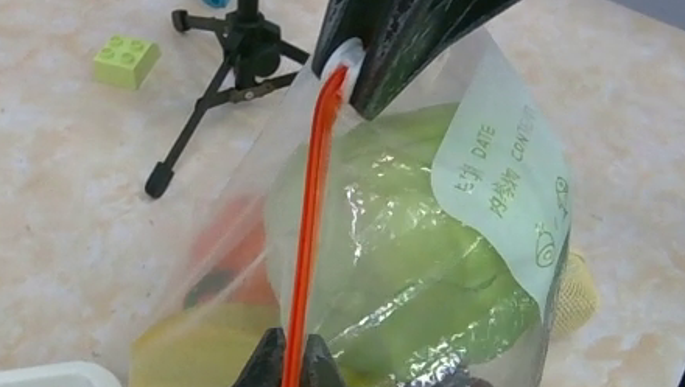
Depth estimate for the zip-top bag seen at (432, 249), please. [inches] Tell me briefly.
6.8 in from the camera.

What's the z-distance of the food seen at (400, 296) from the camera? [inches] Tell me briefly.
I'd say 6.5 in.

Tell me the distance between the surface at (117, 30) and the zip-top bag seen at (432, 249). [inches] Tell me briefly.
Close to 17.7 in.

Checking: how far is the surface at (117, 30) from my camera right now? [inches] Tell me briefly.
It's about 21.5 in away.

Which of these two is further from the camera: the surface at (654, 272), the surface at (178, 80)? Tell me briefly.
The surface at (178, 80) is the more distant one.

